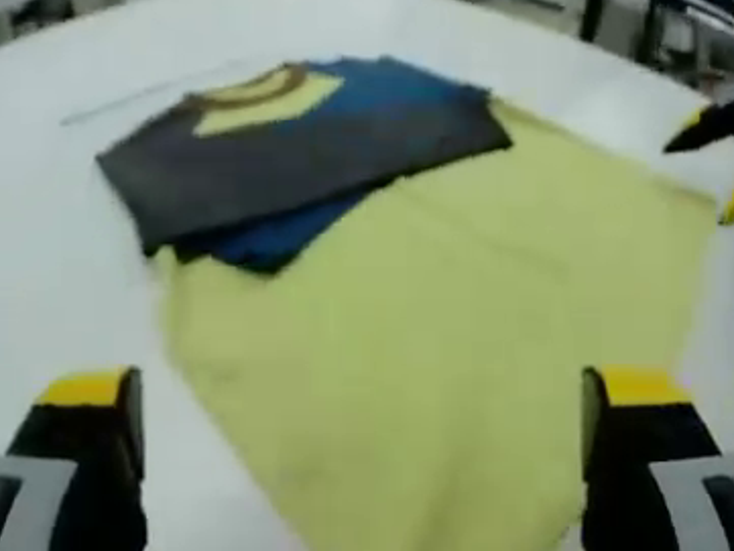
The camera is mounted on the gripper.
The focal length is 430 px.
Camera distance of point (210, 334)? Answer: 7.8 inches
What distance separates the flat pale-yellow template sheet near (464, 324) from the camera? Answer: 8.3 inches
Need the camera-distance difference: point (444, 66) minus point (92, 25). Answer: -6.5 inches
